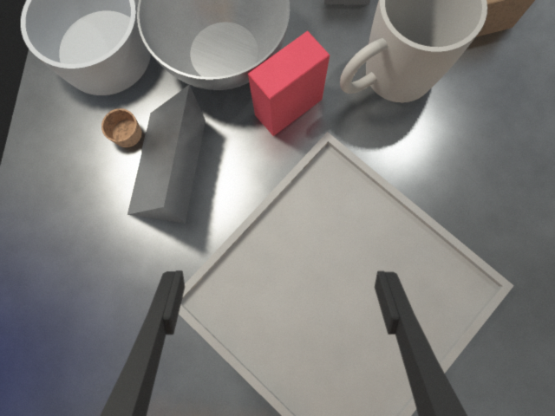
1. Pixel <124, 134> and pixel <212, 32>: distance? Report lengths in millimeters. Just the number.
136
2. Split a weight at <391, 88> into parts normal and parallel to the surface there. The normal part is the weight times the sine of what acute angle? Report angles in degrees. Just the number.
6
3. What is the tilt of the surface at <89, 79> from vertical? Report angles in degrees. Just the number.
4
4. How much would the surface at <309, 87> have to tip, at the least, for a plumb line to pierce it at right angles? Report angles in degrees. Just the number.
90
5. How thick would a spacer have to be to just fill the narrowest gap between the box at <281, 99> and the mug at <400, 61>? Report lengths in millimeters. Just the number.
13
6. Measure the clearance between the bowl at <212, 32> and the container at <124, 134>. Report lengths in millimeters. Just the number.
52
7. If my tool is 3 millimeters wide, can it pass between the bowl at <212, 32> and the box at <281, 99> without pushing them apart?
Yes
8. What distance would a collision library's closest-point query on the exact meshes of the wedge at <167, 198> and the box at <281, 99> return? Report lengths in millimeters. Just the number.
48
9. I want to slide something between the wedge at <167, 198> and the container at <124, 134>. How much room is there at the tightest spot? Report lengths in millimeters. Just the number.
4
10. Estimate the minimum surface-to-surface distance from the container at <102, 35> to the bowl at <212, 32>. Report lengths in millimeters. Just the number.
5
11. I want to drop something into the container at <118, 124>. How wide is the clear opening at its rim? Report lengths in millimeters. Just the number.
29
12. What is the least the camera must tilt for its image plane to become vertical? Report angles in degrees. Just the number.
78
